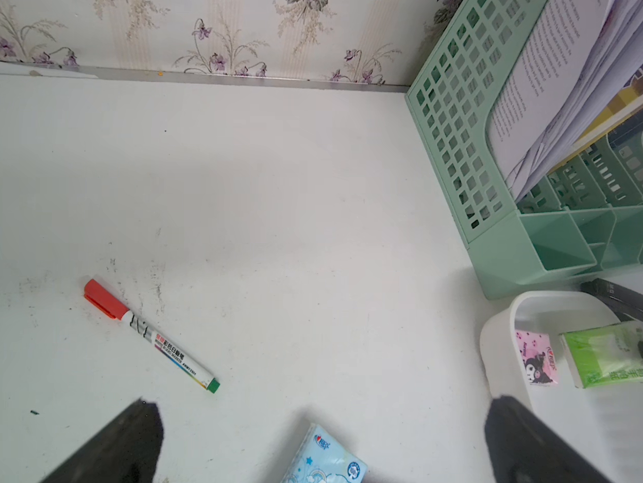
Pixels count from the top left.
Check the distance from my fingertips to the marker pen at <103, 301>. Answer in a sentence. Measured at the fingertips, my distance to the marker pen at <103, 301> is 28.3 cm.
How far do I need to slide sideways to line up with the green packet at <605, 354>? Answer in a sentence. Laterally, the green packet at <605, 354> lies away from the gripper tips by 28.7 cm right.
What is the depth gap between the gripper fingertips and the green packet at <605, 354>, along the approach direction only? Answer in a sentence. Along the tool axis, the green packet at <605, 354> sits beyond the tool tip by 19.6 cm.
